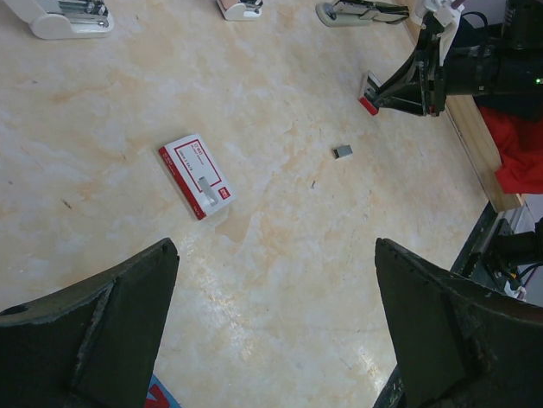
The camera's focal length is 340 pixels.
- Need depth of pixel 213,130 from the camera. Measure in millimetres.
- 327 mm, roughly.
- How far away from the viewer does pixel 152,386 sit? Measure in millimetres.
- About 225 mm.
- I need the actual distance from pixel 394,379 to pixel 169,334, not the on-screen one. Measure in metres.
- Best guess: 0.284 m.
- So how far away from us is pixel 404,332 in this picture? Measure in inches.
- About 4.5 in.
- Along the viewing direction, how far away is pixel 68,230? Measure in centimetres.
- 22.9 cm or so.
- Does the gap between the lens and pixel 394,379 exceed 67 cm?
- No.
